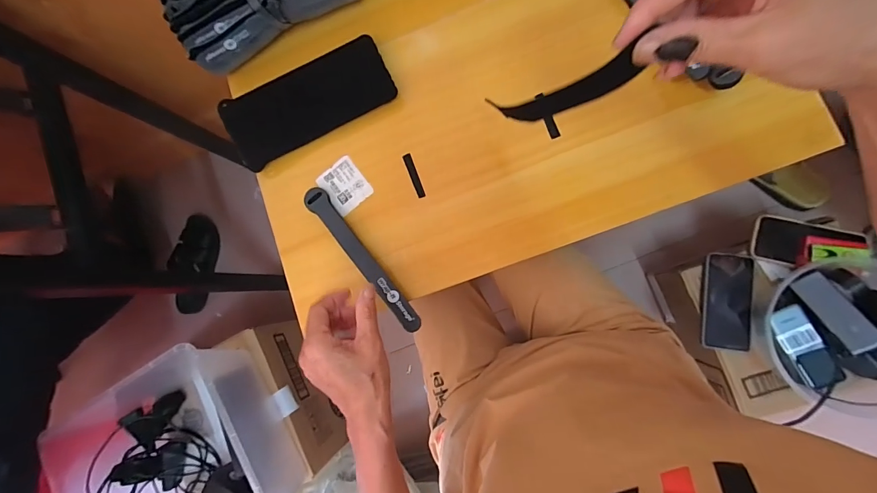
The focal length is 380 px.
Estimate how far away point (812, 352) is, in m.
0.59
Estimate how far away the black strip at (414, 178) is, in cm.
44.1
